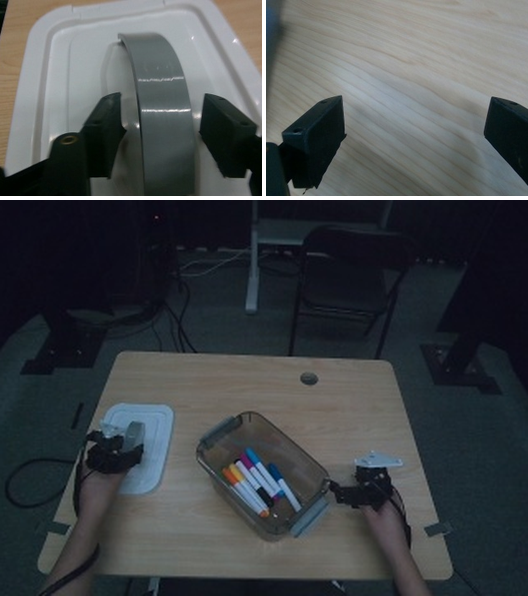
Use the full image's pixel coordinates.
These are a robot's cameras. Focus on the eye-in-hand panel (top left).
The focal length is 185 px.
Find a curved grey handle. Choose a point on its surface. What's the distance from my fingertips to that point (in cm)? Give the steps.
Where the fingertips would meet: at (160, 114), depth ≈ 11.4 cm
Curved grey handle: at (162, 114), depth ≈ 7.2 cm
Ahead = object depth − fingertip depth = 7.2 − 11.4 = -4.2 cm
Right of the fingertips ≈ -0.3 cm
Down from the fingertips ≈ -0.2 cm
Total distance = √(ahead² + right² + down²) = √((-4.2)² + (-0.3)² + (-0.2)²) = 4.2 cm
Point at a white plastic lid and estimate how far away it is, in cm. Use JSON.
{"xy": [46, 72], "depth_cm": 14.7}
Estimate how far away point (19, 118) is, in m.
0.126
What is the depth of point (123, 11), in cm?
17.1
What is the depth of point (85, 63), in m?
0.152
